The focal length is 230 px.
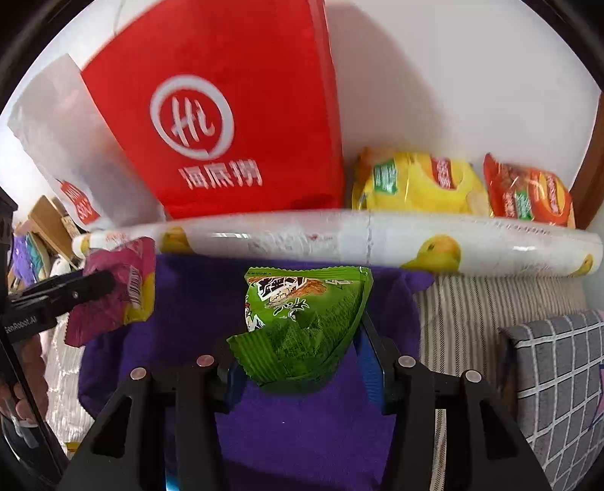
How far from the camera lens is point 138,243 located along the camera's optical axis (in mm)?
173

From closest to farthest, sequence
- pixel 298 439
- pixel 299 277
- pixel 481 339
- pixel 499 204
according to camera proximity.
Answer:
pixel 299 277, pixel 298 439, pixel 481 339, pixel 499 204

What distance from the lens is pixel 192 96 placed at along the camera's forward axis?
14.0 centimetres

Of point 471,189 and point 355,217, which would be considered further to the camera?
point 471,189

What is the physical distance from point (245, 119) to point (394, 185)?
156mm

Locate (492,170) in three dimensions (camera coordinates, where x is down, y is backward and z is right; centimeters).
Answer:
(-10.5, -22.3, 25.3)

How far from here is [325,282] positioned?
102mm

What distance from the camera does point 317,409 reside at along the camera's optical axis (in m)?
0.150

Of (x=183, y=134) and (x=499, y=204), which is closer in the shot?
(x=183, y=134)

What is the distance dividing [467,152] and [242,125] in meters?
0.290

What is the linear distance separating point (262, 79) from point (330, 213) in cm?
11.9

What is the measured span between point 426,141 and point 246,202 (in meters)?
0.240

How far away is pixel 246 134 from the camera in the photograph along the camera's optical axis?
0.167 m

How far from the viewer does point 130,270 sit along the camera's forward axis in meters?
0.153

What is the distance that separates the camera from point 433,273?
0.172 m

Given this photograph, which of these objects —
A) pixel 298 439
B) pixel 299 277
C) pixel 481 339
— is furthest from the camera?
pixel 481 339

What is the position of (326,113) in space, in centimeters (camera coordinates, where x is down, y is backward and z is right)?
(-9.6, -15.0, 1.8)

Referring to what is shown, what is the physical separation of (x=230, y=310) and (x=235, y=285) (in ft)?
0.083

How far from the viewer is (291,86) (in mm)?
133

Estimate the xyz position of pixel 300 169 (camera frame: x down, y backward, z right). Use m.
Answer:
(-0.065, -0.191, -0.002)

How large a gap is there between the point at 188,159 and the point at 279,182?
0.305 ft

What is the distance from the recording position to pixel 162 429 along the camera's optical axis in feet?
0.168

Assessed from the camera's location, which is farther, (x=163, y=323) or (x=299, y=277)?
(x=163, y=323)
